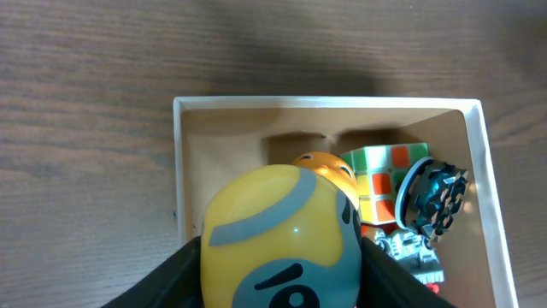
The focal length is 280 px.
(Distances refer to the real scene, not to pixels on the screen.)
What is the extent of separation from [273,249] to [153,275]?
0.030 m

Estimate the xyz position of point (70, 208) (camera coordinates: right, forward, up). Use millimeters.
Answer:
(-148, 199, -39)

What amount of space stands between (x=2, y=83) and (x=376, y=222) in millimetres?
288

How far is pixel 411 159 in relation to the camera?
0.690 ft

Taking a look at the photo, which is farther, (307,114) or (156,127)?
(156,127)

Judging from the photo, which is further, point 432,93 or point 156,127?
point 432,93

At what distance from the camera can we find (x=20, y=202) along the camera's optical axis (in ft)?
0.630

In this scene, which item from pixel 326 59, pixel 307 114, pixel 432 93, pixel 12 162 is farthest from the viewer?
pixel 432 93

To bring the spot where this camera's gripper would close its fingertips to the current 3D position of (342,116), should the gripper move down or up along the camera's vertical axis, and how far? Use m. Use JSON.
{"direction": "up", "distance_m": 0.059}

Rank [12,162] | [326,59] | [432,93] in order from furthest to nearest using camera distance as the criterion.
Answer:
[432,93], [326,59], [12,162]

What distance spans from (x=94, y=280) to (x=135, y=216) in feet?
0.166

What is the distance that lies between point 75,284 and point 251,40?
237mm

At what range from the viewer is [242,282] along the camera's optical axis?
0.073m

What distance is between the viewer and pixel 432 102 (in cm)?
17.5

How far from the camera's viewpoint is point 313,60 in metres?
0.268

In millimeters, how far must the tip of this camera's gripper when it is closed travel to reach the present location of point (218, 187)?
141

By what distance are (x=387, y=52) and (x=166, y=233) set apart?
0.904ft

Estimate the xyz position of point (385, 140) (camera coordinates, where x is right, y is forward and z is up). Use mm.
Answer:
(106, 266, 13)

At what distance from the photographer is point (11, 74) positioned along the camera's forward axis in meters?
0.203

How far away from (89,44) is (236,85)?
4.71 inches

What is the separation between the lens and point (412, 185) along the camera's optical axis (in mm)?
174

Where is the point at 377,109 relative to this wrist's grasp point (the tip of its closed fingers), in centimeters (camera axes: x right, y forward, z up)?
(6.4, 7.6, 6.2)

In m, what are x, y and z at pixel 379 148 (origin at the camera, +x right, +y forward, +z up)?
(0.078, 0.208, 0.005)

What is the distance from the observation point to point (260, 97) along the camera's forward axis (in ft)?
0.486

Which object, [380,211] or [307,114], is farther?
[380,211]

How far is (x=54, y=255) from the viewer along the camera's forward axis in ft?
0.632

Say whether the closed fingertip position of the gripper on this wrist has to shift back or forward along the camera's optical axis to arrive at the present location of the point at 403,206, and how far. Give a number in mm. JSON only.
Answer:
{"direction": "forward", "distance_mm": 79}
